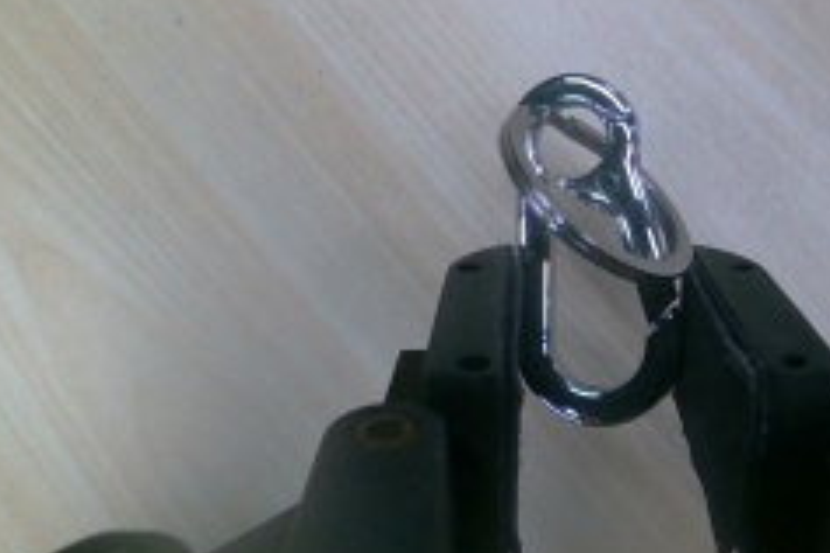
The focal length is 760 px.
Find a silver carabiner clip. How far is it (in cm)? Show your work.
Location: (607, 211)
Endpoints: (586, 80), (616, 421)
Span in pixels = √((616 - 586)² + (421 - 80)²) = 342 px
Physical span ≈ 4.8 cm
Distance = focal length · physical span / span in pixels = 760 · 4.8 / 342 = 10.7 cm
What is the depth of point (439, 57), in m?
0.142
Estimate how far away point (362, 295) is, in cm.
14.4
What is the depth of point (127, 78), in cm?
14.7
